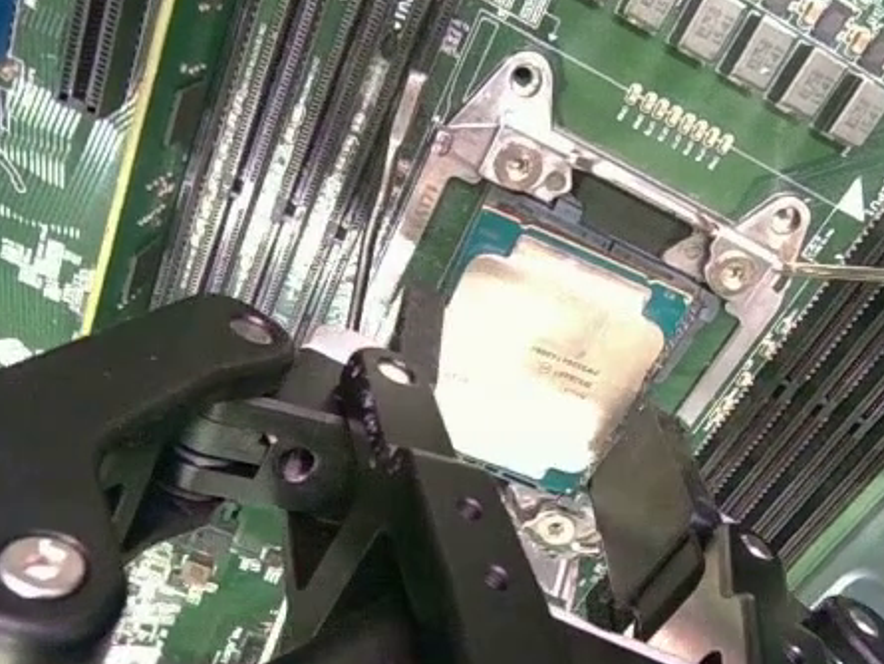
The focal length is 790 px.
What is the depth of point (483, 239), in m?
0.148
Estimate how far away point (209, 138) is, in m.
0.143
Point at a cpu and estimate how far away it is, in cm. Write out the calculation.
Location: (547, 354)
Opposite edges: (499, 466), (591, 252)
Size in pixels = √((591 - 499)² + (466 - 252)²) = 233 px
Physical size ≈ 5.1 cm
Distance from the camera = focal length · physical size / size in pixels = 790 · 5.1 / 233 = 17.3 cm
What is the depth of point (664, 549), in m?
0.123
